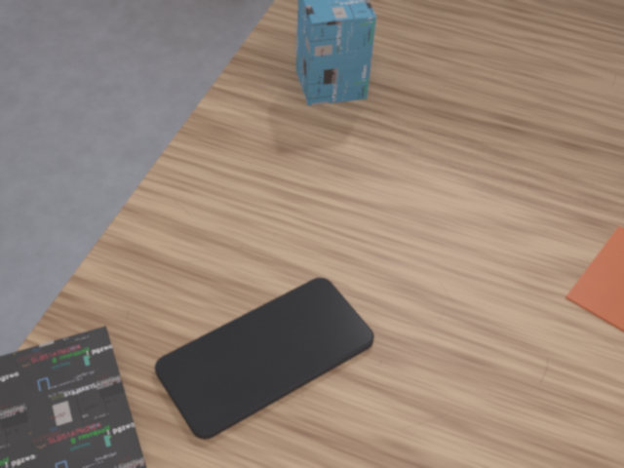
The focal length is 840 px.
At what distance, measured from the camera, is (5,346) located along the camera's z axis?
1.691 m

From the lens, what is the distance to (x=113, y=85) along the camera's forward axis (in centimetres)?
222.6

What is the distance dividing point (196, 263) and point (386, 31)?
14.51 inches

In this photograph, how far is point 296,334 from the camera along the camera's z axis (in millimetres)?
638

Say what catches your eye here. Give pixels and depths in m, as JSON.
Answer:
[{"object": "phone", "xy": [262, 356], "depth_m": 0.625}, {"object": "box", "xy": [334, 50], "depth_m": 0.777}]

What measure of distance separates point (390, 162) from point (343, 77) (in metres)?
0.097

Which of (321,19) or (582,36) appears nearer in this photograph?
(321,19)

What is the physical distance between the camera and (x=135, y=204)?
73.0 centimetres

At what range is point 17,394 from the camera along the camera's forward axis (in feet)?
1.836

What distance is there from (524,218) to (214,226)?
26.9 cm

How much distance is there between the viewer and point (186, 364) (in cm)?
61.8

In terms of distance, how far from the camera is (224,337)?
0.634 meters

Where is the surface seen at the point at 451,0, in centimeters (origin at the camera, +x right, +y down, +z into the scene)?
(15.8, -26.3, 94.9)

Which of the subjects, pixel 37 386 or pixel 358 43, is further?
pixel 358 43

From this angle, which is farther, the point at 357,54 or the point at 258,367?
the point at 357,54

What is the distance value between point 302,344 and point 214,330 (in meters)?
0.068

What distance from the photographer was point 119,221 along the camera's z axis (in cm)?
71.6

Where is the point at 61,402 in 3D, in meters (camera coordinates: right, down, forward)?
(-0.165, 0.111, 0.557)
